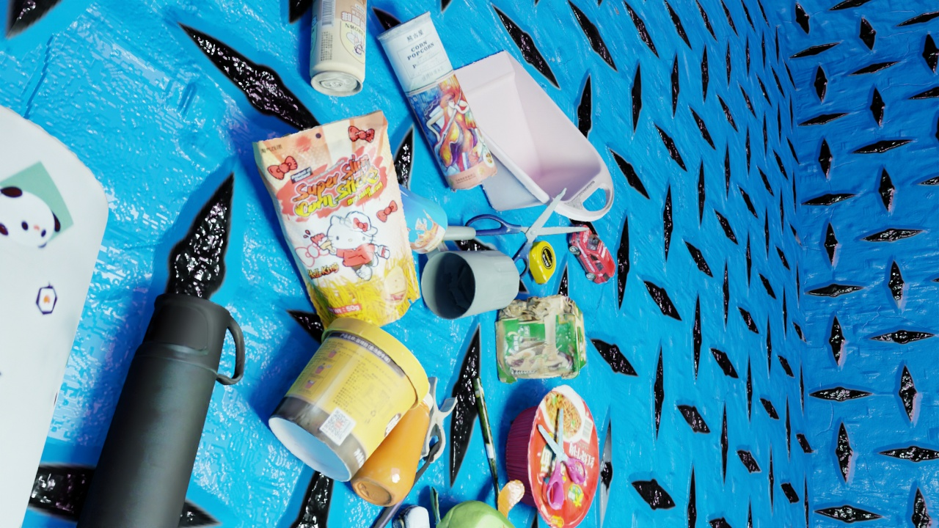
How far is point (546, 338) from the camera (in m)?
0.90
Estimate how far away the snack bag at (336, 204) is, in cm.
66.6
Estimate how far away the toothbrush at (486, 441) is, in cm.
88.1
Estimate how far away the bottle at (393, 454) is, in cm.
72.7
